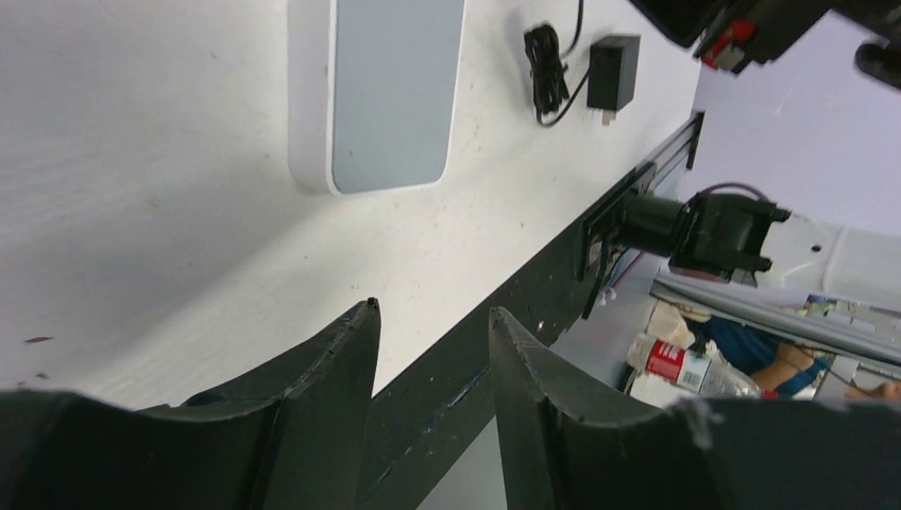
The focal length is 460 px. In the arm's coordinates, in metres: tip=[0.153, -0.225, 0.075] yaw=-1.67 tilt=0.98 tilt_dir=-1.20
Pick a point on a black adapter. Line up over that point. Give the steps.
Black adapter: pixel (614, 50)
Where the gripper would land: (299, 252)
Gap right in the picture ~ 0.264 m
Gap up in the picture ~ 0.062 m
Picture right, in the arm's axes = (cos(yaw), sin(yaw)) = (cos(-1.67), sin(-1.67)) = (-0.099, -0.995)
Picture up, in the arm's axes = (-sin(yaw), cos(yaw)) = (0.995, -0.099)
Move = gap right * picture right + gap up * picture up = 0.264 * (-0.099, -0.995) + 0.062 * (0.995, -0.099) = (0.036, -0.269) m
New position = tip + move = (0.153, -0.225) + (0.036, -0.269) = (0.189, -0.494) m
Length of the move = sqrt(0.036**2 + (-0.269)**2) = 0.271 m
Already lined up (within 0.02 m)? 0.271 >= 0.02, so no
